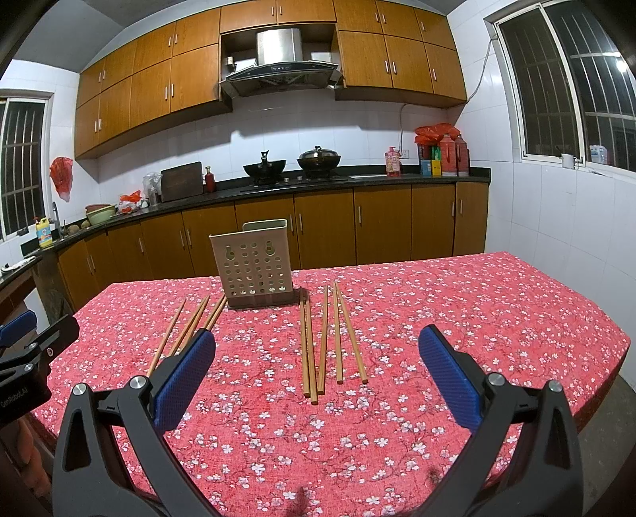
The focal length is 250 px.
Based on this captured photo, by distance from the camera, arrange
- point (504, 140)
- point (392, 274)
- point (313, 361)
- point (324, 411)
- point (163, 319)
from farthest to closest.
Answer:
1. point (504, 140)
2. point (392, 274)
3. point (163, 319)
4. point (313, 361)
5. point (324, 411)

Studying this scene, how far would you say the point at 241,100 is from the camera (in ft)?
5.662

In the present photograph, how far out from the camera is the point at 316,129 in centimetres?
187.9

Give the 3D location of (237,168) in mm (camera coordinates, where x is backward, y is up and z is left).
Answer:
(-1917, 769, 682)

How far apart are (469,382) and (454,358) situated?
15 millimetres

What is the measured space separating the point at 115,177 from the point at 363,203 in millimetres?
2422

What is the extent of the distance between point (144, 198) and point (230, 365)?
7.517ft

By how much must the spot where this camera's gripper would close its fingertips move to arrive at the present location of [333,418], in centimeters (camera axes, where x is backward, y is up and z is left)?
(-8.4, -12.8, -1.5)

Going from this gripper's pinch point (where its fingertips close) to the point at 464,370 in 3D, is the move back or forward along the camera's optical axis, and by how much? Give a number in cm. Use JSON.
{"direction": "back", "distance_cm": 5.9}

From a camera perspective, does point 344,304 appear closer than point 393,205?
Yes

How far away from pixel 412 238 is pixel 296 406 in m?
1.627

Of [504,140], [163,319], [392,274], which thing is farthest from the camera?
[504,140]

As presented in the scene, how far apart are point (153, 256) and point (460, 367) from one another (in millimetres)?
1911

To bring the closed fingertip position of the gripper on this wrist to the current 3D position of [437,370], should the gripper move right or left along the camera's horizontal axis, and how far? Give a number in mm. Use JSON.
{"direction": "right", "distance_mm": 50}

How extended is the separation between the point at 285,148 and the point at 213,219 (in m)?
0.890

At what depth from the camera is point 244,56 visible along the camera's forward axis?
1558 mm

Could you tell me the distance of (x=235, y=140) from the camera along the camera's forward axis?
1841 millimetres

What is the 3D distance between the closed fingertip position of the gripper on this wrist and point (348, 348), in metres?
0.212

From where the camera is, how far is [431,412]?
0.200m

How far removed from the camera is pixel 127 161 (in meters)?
1.743

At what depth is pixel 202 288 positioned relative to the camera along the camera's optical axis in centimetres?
52.3

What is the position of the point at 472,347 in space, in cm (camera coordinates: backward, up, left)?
(-27.3, -12.3, -21.3)

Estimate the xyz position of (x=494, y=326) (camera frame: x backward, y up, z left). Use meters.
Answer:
(-0.303, -0.108, -0.280)

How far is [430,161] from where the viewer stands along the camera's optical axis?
184.4cm

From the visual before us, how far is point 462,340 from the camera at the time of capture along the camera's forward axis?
11.55 inches

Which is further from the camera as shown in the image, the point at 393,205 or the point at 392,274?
the point at 393,205

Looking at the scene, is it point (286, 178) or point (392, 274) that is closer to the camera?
point (392, 274)
